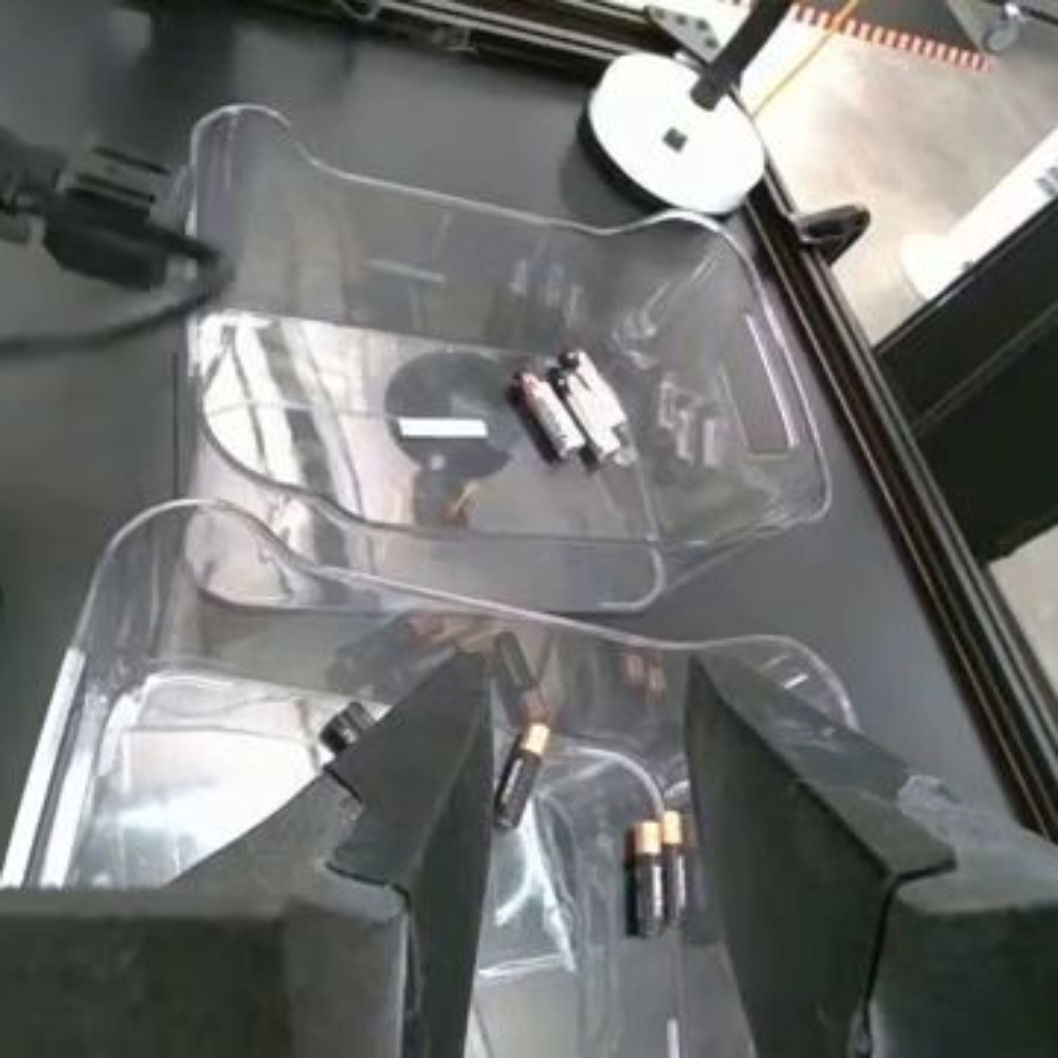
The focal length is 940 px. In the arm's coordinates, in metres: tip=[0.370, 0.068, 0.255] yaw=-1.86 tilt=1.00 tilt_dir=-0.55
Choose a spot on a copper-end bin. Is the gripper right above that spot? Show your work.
Copper-end bin: pixel (174, 721)
Going straight down, the gripper lands at: (240, 994)
Gap right in the image ≈ -0.038 m
Gap up in the image ≈ 0.087 m
Image right, in the arm's axes = (cos(yaw), sin(yaw)) = (cos(-1.86), sin(-1.86)) = (-0.285, -0.958)
Image up, in the arm's axes = (-sin(yaw), cos(yaw)) = (0.958, -0.285)
Move = gap right × image right + gap up × image up = -0.038 × (-0.285, -0.958) + 0.087 × (0.958, -0.285) = (0.094, 0.012) m
Target = tip + move = (0.370, 0.068) + (0.094, 0.012) = (0.464, 0.080) m
Distance to move = √(0.094² + 0.012²) = 0.095 m
Lined up (within 0.02 m)? 0.095 ≥ 0.02, so no
